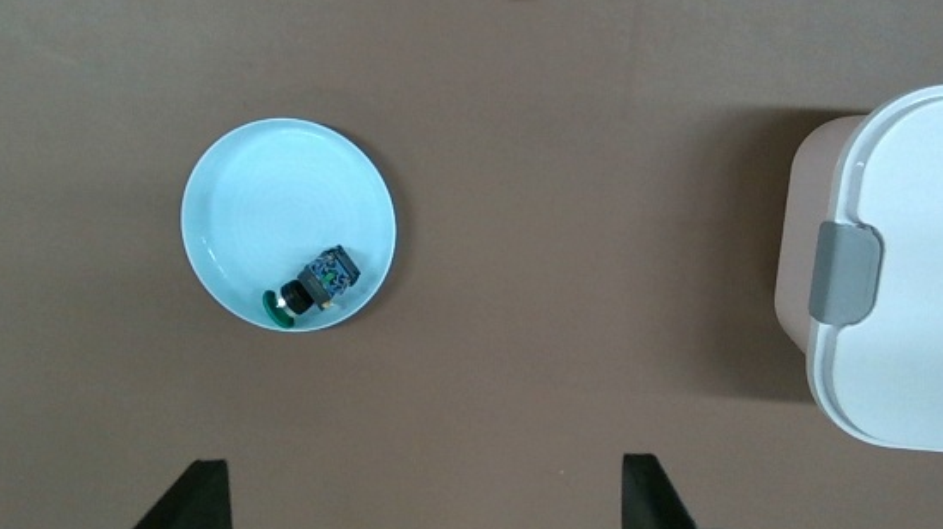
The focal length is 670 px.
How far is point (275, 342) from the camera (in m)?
0.602
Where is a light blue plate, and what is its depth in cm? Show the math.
Position in the image: (282, 193)
Opposite edges: (182, 224), (395, 224)
Size in the image = 395 - 182 = 213 px
Actual size: about 18.4 cm
Distance from the camera = focal length * actual size / size in the image = 670 * 18.4 / 213 = 57.9 cm
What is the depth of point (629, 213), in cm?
56.4
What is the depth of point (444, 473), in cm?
61.6
